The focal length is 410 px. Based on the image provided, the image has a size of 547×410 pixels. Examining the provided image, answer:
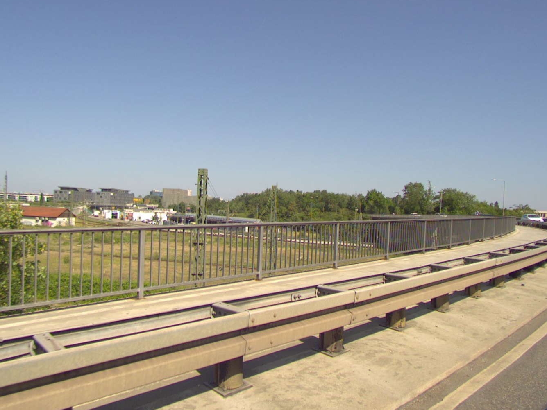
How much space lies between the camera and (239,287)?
45.0 metres

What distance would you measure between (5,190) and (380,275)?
154ft

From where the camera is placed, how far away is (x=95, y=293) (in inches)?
1431

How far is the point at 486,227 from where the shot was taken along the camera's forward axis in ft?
59.3

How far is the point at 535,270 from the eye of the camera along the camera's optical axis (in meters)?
9.93

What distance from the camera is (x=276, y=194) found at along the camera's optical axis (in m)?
36.2

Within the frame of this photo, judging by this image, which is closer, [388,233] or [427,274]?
[427,274]

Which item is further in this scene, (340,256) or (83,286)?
(83,286)

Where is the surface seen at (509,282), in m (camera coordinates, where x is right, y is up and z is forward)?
(4.44, -1.41, 8.33)

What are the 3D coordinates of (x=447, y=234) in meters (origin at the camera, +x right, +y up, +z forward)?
(5.54, -0.91, 13.89)

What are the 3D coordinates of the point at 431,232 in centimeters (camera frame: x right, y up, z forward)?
(465, -80, 1279)

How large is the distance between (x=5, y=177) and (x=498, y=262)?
4904 cm

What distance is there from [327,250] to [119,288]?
33515 millimetres

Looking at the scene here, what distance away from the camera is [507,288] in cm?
770

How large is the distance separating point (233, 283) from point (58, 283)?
63.1 feet

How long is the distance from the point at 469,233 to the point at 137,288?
104 feet

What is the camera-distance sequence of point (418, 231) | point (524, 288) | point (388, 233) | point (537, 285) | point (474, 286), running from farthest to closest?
point (418, 231), point (388, 233), point (537, 285), point (524, 288), point (474, 286)

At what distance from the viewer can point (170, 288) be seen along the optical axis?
38.4 m

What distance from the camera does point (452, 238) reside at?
14.3 metres

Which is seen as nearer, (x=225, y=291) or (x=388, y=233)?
(x=388, y=233)

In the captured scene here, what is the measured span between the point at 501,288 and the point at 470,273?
2.05 m

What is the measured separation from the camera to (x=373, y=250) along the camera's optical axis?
34.1ft

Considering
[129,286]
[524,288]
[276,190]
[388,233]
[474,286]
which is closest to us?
[474,286]
